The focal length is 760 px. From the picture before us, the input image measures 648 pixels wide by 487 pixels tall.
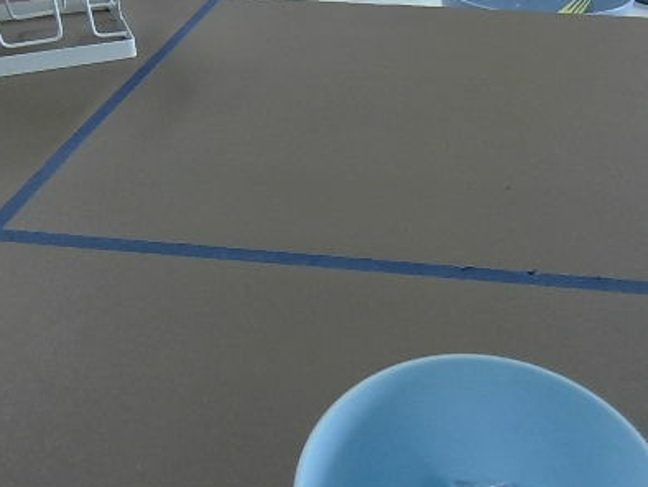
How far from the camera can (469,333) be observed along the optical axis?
0.322 metres

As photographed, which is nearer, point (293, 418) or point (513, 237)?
point (293, 418)

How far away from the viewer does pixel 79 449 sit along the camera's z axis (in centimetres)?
27.9

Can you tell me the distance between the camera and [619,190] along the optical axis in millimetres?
415

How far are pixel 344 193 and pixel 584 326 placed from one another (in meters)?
0.150

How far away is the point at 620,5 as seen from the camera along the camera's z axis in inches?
29.63

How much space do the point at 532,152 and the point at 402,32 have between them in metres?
0.223

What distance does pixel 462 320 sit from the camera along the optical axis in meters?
0.329

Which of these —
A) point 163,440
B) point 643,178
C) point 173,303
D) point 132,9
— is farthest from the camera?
point 132,9

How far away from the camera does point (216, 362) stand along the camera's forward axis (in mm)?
313

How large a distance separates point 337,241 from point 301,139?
0.369ft

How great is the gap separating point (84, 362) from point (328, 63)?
330mm

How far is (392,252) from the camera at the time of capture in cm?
37.1

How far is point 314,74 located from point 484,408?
403mm

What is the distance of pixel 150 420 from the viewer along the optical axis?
28.9cm

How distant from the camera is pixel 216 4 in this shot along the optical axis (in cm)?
69.5

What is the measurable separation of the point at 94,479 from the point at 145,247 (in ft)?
0.445

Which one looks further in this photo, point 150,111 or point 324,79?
point 324,79

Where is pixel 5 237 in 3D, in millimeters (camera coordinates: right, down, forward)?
(-156, -3, 388)

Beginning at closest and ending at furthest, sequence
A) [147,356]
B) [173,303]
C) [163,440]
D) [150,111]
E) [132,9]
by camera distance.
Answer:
[163,440], [147,356], [173,303], [150,111], [132,9]

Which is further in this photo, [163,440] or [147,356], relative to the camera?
[147,356]

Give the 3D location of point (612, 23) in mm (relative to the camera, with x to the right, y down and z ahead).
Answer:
(251, -191, 641)

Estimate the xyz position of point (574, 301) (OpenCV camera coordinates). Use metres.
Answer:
(0.112, 0.026, 0.338)
